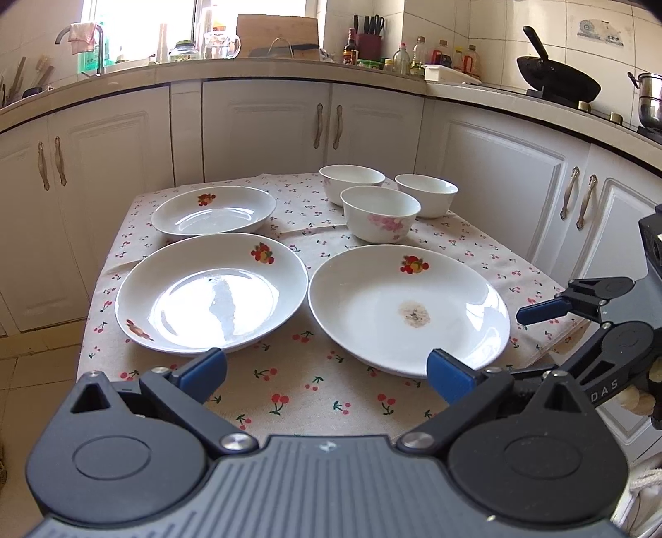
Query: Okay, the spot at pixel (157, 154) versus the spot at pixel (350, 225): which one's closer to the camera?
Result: The spot at pixel (350, 225)
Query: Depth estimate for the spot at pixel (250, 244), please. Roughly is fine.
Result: Approx. 0.33 meters
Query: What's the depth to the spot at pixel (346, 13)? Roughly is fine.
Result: Approx. 1.05 meters
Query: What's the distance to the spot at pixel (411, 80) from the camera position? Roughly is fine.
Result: Approx. 0.84 meters
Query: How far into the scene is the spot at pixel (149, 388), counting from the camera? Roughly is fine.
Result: Approx. 0.08 meters
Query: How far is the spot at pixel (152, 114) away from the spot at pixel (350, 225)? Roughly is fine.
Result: Approx. 0.65 meters
